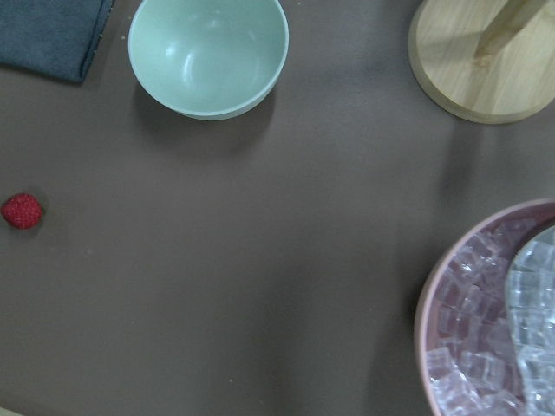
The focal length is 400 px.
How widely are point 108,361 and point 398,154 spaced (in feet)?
1.042

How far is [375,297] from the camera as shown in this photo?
0.350m

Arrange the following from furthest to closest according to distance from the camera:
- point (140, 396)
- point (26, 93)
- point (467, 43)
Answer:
1. point (26, 93)
2. point (467, 43)
3. point (140, 396)

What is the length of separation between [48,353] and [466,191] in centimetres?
39.9

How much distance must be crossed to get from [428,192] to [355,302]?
11.9cm

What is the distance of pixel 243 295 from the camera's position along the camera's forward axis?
355 mm

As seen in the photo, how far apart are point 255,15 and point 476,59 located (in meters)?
0.205

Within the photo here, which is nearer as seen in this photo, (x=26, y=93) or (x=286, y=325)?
(x=286, y=325)

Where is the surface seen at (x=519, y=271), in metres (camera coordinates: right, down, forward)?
(0.158, 0.043, 0.264)

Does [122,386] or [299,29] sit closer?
[122,386]

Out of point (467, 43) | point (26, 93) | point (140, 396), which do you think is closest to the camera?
point (140, 396)

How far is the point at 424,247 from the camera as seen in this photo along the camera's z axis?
0.354 m

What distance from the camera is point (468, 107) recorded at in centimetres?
36.1

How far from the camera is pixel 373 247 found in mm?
356

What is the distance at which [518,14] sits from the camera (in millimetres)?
308

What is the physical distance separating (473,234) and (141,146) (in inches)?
11.51

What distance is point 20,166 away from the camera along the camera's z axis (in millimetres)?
382

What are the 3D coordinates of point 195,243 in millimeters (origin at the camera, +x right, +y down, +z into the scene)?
(-75, 33, 363)

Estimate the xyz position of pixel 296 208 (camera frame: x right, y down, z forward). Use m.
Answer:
(0.016, 0.002, 0.364)

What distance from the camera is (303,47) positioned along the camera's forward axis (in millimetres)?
387

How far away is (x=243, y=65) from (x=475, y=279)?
0.893 ft

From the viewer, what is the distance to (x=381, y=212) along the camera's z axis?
360 mm
